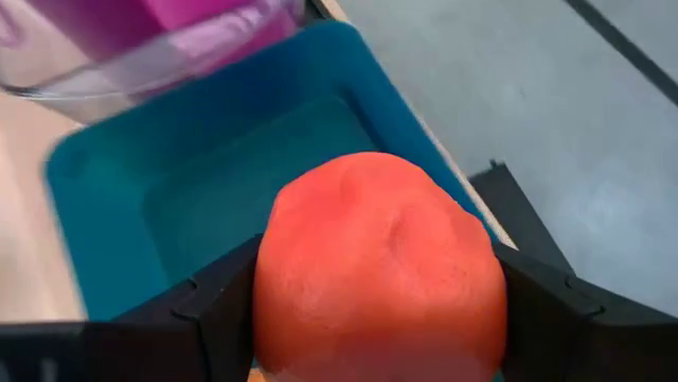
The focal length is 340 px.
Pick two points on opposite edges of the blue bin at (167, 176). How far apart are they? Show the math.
Actual span ~ 19.3 cm
Edges: (59, 213), (414, 117)
Span in pixels = sqrt((414 - 59)**2 + (213 - 117)**2) = 368 px
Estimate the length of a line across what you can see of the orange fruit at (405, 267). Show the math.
Actual span ~ 5.6 cm
Edges: (256, 267), (499, 267)
Span in pixels = 499 - 256 = 243 px
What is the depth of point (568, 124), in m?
1.22
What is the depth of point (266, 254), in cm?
8.0
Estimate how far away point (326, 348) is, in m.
0.07
